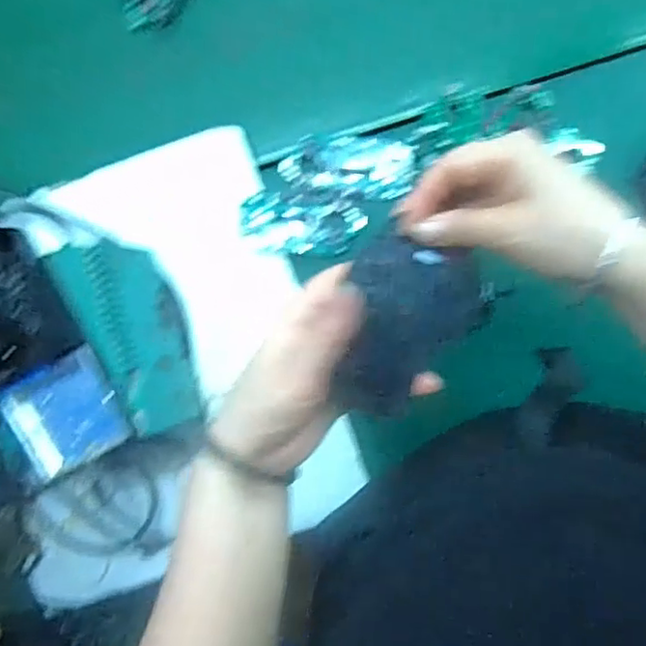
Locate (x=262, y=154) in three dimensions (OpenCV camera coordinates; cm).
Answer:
(-4.3, -13.3, 53.1)

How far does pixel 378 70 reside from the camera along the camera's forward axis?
0.509 meters

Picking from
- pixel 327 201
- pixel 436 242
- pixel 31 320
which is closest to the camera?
pixel 436 242

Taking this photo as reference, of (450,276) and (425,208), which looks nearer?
(425,208)

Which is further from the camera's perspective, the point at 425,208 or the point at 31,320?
the point at 31,320

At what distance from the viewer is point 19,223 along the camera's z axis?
465 millimetres

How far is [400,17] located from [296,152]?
13.2 centimetres

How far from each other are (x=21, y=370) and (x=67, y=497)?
0.165m

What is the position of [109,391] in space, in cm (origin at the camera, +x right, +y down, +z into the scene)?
(-13.8, 4.9, 44.7)

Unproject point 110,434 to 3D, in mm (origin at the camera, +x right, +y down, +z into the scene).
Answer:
(-140, 79, 454)

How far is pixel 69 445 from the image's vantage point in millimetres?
464

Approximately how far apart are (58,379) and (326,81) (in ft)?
0.992

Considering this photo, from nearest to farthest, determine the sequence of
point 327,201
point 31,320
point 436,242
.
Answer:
point 436,242, point 31,320, point 327,201

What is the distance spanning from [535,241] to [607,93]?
0.254 metres

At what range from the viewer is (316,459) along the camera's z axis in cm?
60.5

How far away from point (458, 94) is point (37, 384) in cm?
37.1

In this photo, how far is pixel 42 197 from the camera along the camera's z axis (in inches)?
21.44

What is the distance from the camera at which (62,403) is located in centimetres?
46.4

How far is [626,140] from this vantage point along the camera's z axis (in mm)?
470

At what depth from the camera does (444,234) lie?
333mm

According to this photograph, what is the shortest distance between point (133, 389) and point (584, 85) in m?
0.412

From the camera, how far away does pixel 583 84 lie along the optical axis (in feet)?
1.579
